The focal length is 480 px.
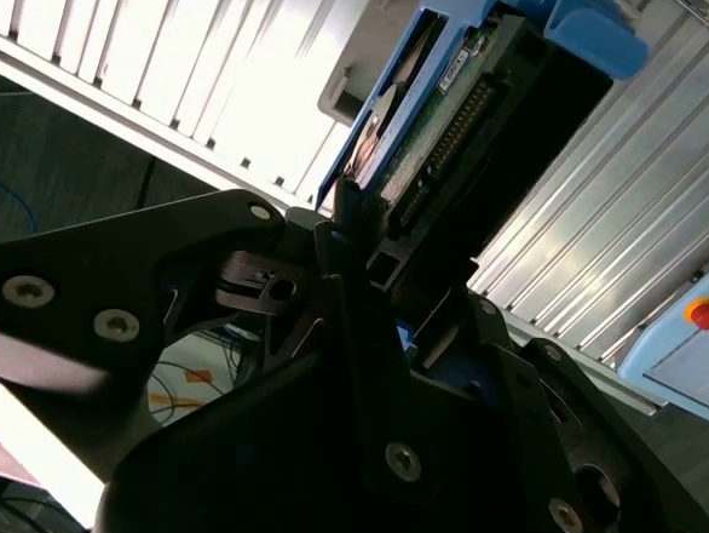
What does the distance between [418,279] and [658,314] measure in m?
0.591

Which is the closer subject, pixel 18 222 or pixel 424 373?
pixel 424 373

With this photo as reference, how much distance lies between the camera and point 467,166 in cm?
11.7

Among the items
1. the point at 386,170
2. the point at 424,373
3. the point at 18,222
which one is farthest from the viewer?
the point at 18,222

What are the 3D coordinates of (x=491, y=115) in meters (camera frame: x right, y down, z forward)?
(0.032, -0.035, 0.111)

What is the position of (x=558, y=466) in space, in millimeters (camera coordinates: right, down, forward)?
(34, 34, 80)

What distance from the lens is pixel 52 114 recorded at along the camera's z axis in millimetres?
1256

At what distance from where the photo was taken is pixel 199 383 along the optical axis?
1.569 metres

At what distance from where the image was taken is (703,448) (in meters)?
2.013

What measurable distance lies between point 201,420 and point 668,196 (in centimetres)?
58.3

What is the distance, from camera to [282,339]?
0.110 metres

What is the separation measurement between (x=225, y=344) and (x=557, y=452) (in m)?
1.468

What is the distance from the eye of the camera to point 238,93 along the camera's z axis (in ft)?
1.524

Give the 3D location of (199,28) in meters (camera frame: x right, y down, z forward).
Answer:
(-0.142, -0.218, 0.434)

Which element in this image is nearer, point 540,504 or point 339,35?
point 540,504

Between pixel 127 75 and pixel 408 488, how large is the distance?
0.500 meters

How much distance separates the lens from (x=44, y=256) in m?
0.076

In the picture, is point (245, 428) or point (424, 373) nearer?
point (245, 428)

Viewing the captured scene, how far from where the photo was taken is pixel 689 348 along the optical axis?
1.889 feet

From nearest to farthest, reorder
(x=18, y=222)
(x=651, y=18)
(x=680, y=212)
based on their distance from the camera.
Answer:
(x=651, y=18), (x=680, y=212), (x=18, y=222)

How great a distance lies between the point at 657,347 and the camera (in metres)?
0.568

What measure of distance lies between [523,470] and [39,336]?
74mm

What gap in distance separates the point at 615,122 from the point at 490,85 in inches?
17.43
